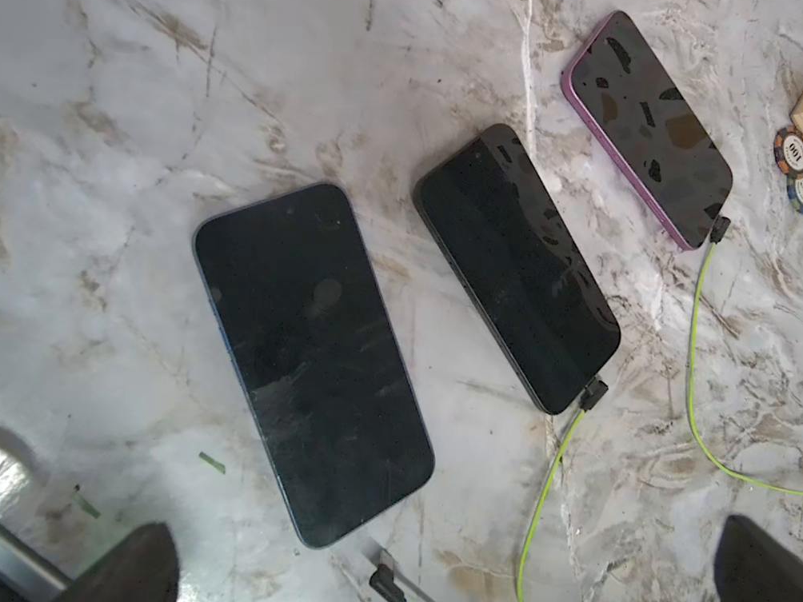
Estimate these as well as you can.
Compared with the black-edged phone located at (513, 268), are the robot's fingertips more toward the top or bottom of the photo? Bottom.
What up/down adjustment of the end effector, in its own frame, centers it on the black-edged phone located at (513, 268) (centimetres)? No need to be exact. Down 5 centimetres.
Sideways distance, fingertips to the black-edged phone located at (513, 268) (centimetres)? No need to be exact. Right 4 centimetres.
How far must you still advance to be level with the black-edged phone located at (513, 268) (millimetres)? 193 millimetres.
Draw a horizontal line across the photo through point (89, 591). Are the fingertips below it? No.
